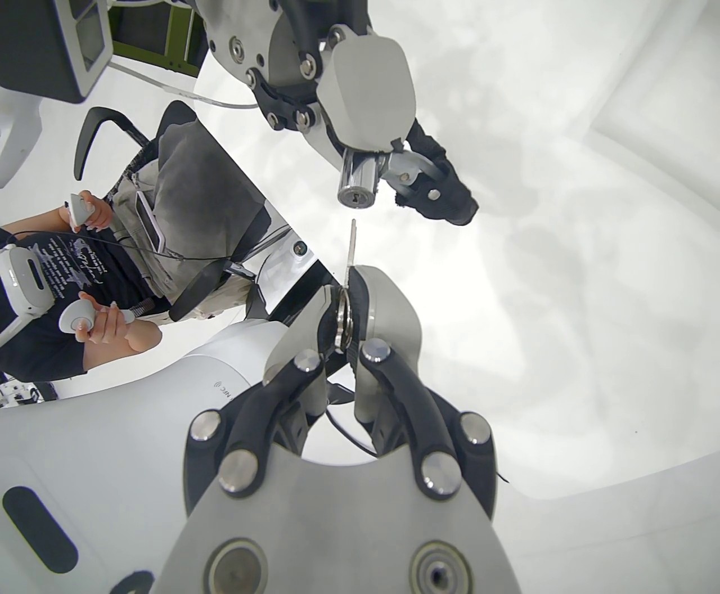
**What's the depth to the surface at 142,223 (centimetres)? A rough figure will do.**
Roughly 67cm from the viewpoint.

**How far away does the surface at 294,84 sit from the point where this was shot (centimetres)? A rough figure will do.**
The depth is 13cm.

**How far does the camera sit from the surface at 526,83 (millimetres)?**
The camera is 287mm from the surface at 526,83.

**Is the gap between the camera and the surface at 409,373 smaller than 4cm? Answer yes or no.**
no

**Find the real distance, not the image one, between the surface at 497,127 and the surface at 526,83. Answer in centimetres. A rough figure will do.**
roughly 5cm

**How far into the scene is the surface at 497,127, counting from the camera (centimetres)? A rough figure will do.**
31cm.

